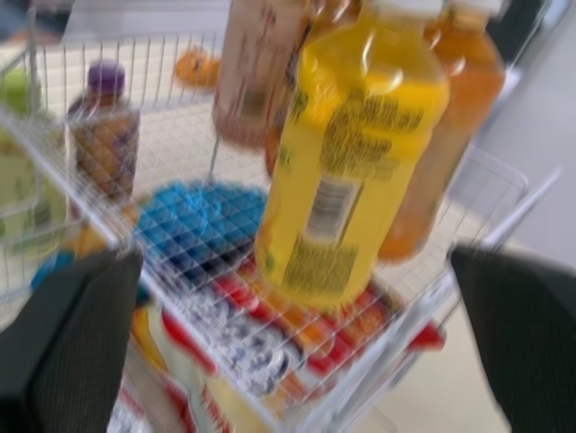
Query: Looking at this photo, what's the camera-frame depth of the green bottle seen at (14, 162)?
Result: Roughly 13.0 inches.
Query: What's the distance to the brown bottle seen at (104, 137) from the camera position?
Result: Close to 14.7 inches.
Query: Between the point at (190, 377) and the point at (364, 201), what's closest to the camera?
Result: That's the point at (364, 201).
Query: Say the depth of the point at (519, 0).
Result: About 27.2 inches from the camera.
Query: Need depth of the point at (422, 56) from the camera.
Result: Its depth is about 6.8 inches.
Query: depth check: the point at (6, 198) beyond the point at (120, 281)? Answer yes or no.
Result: Yes.
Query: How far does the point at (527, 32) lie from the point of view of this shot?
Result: Depth: 27.6 inches.
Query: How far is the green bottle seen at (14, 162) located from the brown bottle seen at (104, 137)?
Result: I get 2.8 inches.
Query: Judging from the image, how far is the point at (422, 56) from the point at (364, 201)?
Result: ~2.3 inches
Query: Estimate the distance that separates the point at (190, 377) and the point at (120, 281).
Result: roughly 8.3 inches
